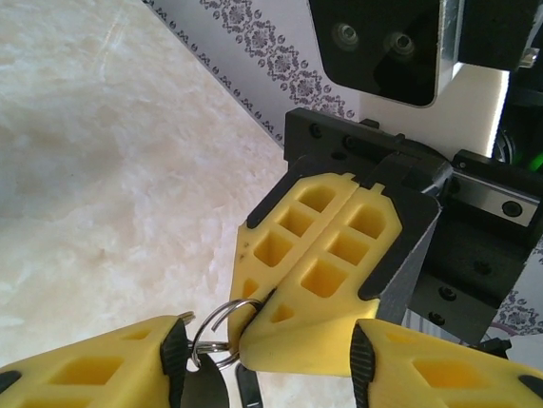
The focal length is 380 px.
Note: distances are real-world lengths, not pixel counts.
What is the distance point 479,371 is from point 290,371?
56 mm

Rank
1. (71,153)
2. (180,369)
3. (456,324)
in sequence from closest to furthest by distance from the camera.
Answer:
(180,369) → (456,324) → (71,153)

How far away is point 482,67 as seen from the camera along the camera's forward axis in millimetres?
111

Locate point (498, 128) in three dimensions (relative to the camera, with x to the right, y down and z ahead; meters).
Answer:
(0.110, -0.036, 0.181)

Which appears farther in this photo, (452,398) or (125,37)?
(125,37)

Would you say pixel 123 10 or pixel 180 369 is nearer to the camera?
pixel 180 369

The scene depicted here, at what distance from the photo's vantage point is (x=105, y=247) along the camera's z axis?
1.098 ft

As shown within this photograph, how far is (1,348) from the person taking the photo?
0.810 ft

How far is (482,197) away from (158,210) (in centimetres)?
33.1

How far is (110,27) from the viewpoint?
0.520m

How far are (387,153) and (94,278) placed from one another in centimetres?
27.4

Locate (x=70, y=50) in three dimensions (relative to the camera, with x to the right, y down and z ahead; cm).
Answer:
(-24.3, -18.6, 44.3)

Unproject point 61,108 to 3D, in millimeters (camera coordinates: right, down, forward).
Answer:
(-222, -100, 387)

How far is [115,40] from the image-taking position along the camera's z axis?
511 millimetres

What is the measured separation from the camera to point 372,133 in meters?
0.144

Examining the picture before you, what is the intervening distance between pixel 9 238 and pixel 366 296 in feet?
0.972

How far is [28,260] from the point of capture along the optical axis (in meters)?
0.286

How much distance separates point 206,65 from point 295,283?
2.284 ft

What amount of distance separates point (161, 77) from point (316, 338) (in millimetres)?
511

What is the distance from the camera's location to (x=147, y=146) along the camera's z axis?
0.438m

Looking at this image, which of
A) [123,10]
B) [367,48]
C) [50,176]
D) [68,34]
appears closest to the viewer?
[367,48]

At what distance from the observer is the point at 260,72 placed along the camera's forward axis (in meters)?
0.692

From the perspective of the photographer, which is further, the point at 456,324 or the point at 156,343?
the point at 456,324
